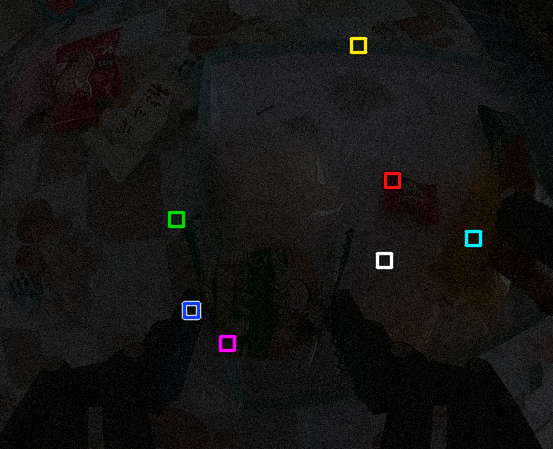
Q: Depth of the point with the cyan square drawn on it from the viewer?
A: The distance from the camera to the point with the cyan square drawn on it is 0.142 meters.
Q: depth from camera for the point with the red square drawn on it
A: Measured from the camera, the point with the red square drawn on it is 0.169 meters away.
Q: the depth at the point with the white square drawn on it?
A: The depth of the point with the white square drawn on it is 0.171 meters.
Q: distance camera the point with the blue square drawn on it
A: Seen from the camera, the point with the blue square drawn on it lies at a depth of 0.097 meters.
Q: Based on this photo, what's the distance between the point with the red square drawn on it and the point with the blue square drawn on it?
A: The distance of the point with the red square drawn on it from the point with the blue square drawn on it is about 0.139 meters.
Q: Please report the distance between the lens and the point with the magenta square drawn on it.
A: The point with the magenta square drawn on it appears at a camera distance of 0.107 meters.
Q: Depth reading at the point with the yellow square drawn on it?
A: The range from the camera to the point with the yellow square drawn on it is 0.178 meters.
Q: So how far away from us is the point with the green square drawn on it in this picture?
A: Seen from the camera, the point with the green square drawn on it lies at a depth of 0.177 meters.
